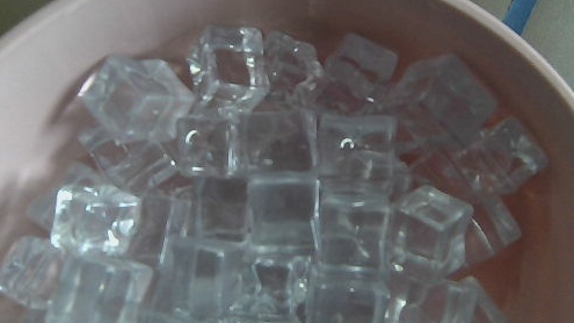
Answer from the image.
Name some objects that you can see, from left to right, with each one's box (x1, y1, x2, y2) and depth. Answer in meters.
- clear plastic ice cube: [50, 185, 140, 254], 0.167 m
- clear plastic ice cube: [79, 127, 177, 195], 0.171 m
- clear plastic ice cube: [80, 56, 194, 142], 0.168 m
- clear plastic ice cube: [188, 26, 269, 114], 0.174 m
- clear plastic ice cube: [240, 109, 318, 173], 0.172 m
- clear plastic ice cube: [248, 173, 319, 254], 0.170 m
- clear plastic ice cube: [264, 30, 324, 106], 0.179 m
- clear plastic ice cube: [314, 192, 390, 273], 0.172 m
- clear plastic ice cube: [318, 114, 397, 195], 0.172 m
- clear plastic ice cube: [392, 186, 473, 279], 0.176 m

